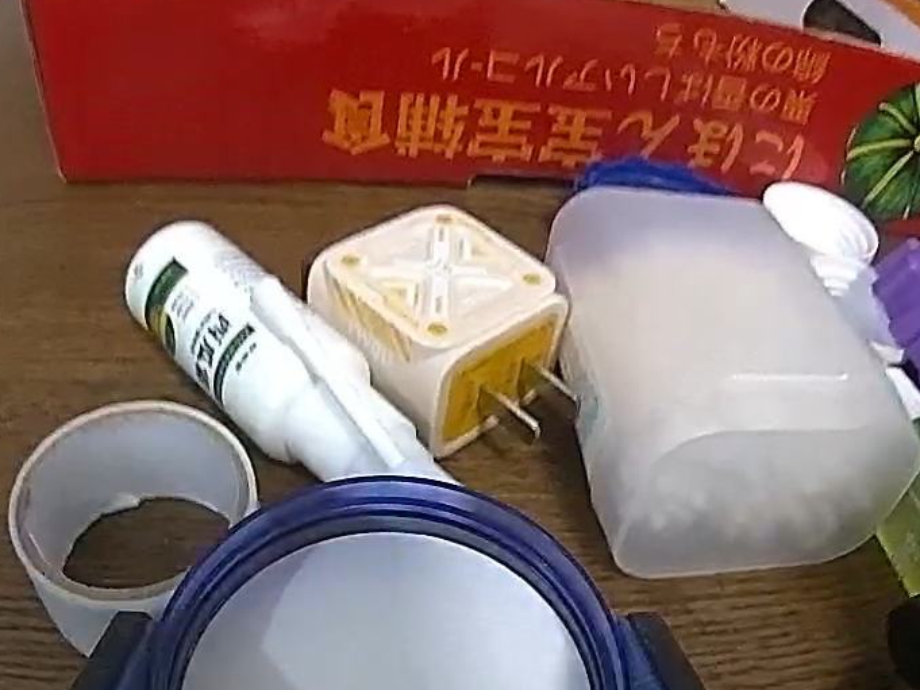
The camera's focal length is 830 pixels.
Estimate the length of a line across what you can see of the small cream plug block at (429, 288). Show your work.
Real size ≈ 5.0 cm
Endpoints: (378, 225), (523, 405)
Apparent size = sqrt((523 - 378)^2 + (405 - 225)^2) = 231 px
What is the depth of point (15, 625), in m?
0.143
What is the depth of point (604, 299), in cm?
16.1
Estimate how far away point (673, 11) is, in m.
0.202
